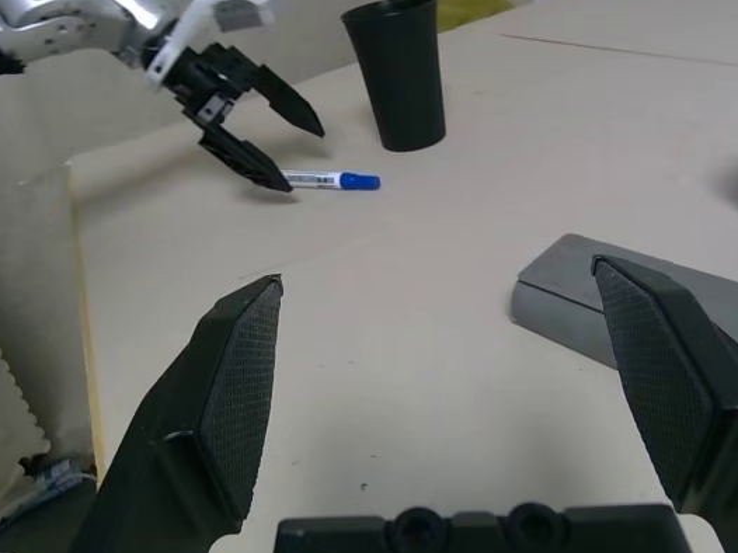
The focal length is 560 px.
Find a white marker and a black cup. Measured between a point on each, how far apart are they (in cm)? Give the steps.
White marker: pixel (302, 180), depth ≈ 48.5 cm
Black cup: pixel (393, 34), depth ≈ 45.2 cm
Difference across the image ≈ 14.0 cm
Depth difference = 48.5 − 45.2 = 3.3 cm
Total distance = √(difference across the image² + depth difference²) = √(14.0² + 3.3²) = 14.4 cm
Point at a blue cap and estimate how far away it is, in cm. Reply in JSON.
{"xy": [352, 181], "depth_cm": 46.5}
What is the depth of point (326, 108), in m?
0.674
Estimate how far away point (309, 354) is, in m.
0.308
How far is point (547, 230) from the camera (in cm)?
36.7
